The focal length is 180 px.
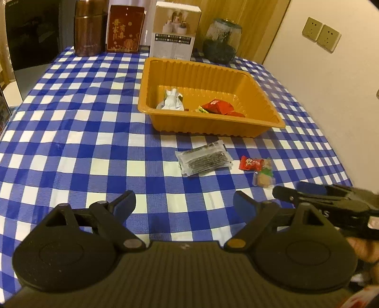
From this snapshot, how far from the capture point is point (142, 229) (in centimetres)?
19.9

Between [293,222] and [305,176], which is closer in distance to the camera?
[293,222]

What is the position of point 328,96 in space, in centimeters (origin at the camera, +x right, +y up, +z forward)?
(48.1, 18.1, 42.6)

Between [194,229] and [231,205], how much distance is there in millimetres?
70

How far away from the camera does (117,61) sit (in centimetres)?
45.0

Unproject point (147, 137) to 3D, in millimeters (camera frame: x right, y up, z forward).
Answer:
(-65, 21, 296)

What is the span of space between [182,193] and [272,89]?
53.0 centimetres

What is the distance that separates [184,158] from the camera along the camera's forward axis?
10.48 inches

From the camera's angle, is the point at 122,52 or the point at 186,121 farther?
the point at 122,52

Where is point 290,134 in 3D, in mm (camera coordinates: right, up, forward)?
(282, 42, 408)

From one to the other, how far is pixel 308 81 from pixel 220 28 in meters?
0.372

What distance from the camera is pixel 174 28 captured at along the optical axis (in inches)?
16.91

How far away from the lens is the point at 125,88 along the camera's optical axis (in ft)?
1.228

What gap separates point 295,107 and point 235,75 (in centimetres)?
28.0

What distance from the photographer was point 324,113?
45.4 centimetres

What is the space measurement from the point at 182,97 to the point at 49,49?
0.681m

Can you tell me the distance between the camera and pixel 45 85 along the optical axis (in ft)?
1.054

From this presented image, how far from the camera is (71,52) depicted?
1.473 ft

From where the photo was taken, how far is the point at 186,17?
40.5 cm

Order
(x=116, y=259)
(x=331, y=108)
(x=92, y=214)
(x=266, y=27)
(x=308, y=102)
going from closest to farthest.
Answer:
(x=116, y=259), (x=92, y=214), (x=331, y=108), (x=308, y=102), (x=266, y=27)

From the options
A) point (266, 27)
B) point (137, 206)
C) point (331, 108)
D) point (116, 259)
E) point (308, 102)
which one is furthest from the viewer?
point (266, 27)

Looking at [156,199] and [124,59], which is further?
[124,59]

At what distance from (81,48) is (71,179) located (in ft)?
1.451
